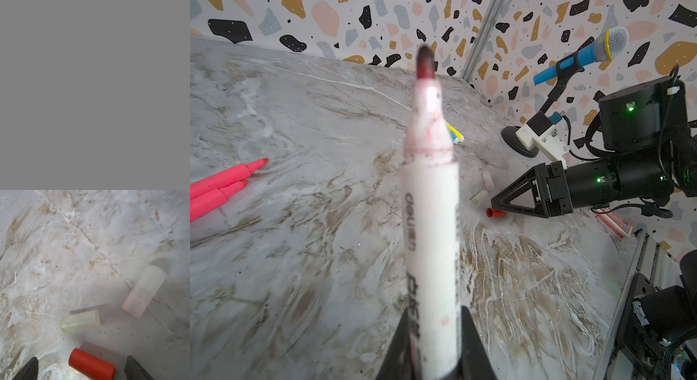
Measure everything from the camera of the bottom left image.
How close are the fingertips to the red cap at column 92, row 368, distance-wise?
Looks like 0.9 centimeters.
